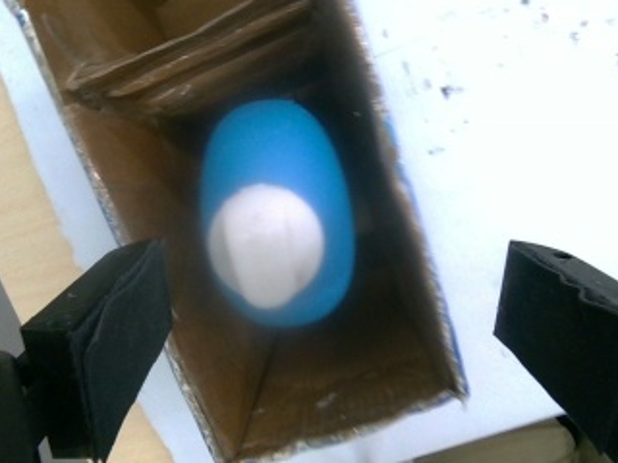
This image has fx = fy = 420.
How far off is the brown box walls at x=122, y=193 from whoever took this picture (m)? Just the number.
0.16
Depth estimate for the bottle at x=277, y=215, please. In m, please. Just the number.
0.11
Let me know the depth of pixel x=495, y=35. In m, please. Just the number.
0.29
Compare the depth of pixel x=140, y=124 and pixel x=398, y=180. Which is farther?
pixel x=140, y=124
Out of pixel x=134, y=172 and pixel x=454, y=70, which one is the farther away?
pixel x=454, y=70
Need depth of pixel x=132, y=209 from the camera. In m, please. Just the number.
0.16
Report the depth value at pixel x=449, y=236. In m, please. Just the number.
0.31
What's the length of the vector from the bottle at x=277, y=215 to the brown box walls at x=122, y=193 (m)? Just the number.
0.08
